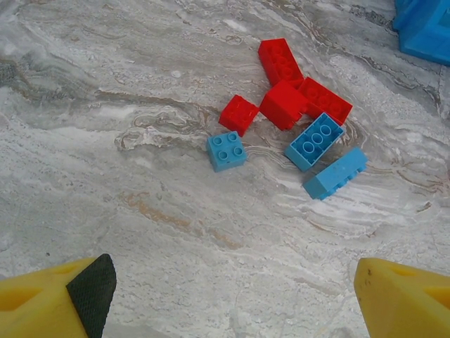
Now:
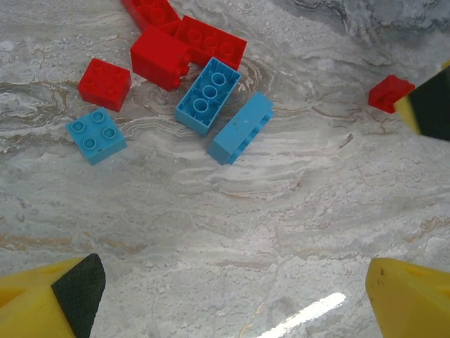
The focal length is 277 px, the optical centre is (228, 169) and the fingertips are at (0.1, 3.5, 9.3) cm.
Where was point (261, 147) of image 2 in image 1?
[347, 193]
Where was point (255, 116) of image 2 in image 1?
[352, 166]
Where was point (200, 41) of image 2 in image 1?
[316, 98]
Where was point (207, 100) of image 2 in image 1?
[313, 144]
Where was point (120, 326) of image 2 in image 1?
[210, 303]
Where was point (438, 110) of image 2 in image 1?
out of view
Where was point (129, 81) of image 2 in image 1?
[255, 116]
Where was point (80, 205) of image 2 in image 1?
[200, 200]
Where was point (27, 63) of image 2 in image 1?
[186, 88]
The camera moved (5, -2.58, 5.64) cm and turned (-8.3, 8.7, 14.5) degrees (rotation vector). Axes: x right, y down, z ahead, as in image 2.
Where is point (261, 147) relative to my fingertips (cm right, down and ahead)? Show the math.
In image 1: (347, 193)
Lens distortion: small
Corrected for the turn = (347, 193) rotated by (8.3, -8.7, -14.5) degrees = (298, 129)
Disparity in x = 298 - 261 = 37 px
Pixels from centre = 298 - 228 = 70 px
Depth = (focal length * move right - pixels from centre * move ahead) / disparity = (277 * 5 - 70 * 5.64) / 37 = (1385 - 394.8) / 37 = 990.2 / 37 = 26.8 cm
Right of the camera = (x - centre x) * depth / focal length = (261 - 228) * 26.8 / 277 = 3.2 cm
Down from the camera = (y - centre y) * depth / focal length = (147 - 169) * 26.8 / 277 = -2.1 cm
Offset = (right, down, depth) - fingertips = (3.2, -2.1, 26.8) - (0.1, 3.5, 9.3) = (3.1, -5.6, 17.5) cm
Between the fingers? no
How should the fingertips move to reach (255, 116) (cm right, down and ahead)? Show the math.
In image 1: (352, 166)
Lens distortion: small
Corrected for the turn = (352, 166) rotated by (8.3, -8.7, -14.5) degrees = (297, 102)
Disparity in x = 297 - 255 = 42 px
Pixels from centre = 297 - 228 = 69 px
Depth = (focal length * move right - pixels from centre * move ahead) / disparity = (277 * 5 - 69 * 5.64) / 42 = (1385 - 389.16) / 42 = 995.84 / 42 = 23.7 cm
Right of the camera = (x - centre x) * depth / focal length = (255 - 228) * 23.7 / 277 = 2.3 cm
Down from the camera = (y - centre y) * depth / focal length = (116 - 169) * 23.7 / 277 = -4.5 cm
Offset = (right, down, depth) - fingertips = (2.3, -4.5, 23.7) - (0.1, 3.5, 9.3) = (2.2, -8.0, 14.4) cm
Between the fingers? no
